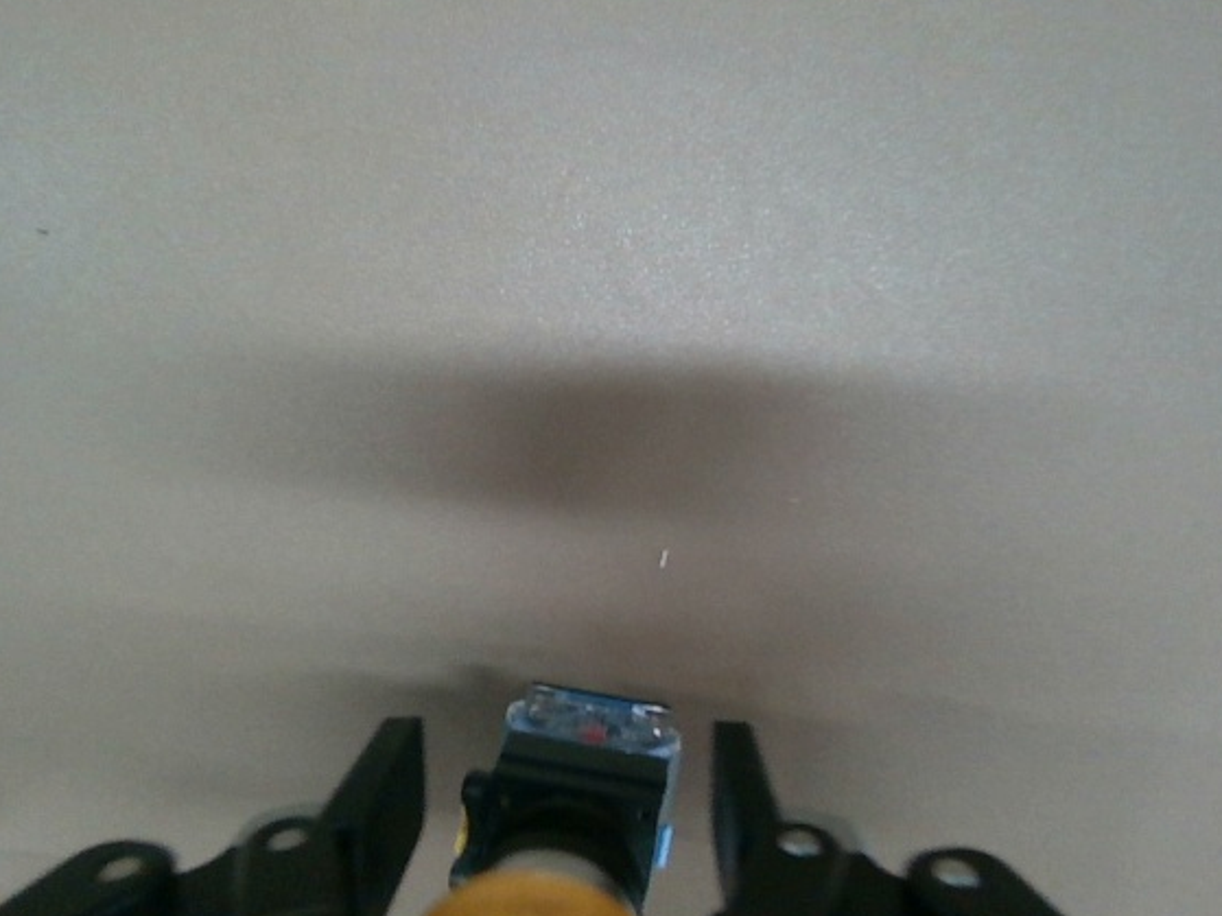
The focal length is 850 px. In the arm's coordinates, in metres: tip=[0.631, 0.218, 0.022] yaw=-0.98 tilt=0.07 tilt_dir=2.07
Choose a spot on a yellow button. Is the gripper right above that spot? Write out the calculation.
Yellow button: at (582, 796)
Spot straight below the gripper: (572, 768)
Offset right in the picture ≈ 0.003 m
Offset up in the picture ≈ 0.001 m
Picture right, in the arm's axes = (cos(yaw), sin(yaw)) = (cos(-0.98), sin(-0.98)) = (0.557, -0.830)
Picture up, in the arm's axes = (-sin(yaw), cos(yaw)) = (0.830, 0.557)
Move = offset right × picture right + offset up × picture up = 0.003 × (0.557, -0.830) + 0.001 × (0.830, 0.557) = (0.003, -0.002) m
Target = tip + move = (0.631, 0.218) + (0.003, -0.002) = (0.634, 0.216) m
Length of the move = √(0.003² + (-0.002)²) = 0.004 m
Lined up (within 0.02 m)? 0.004 < 0.02, so yes
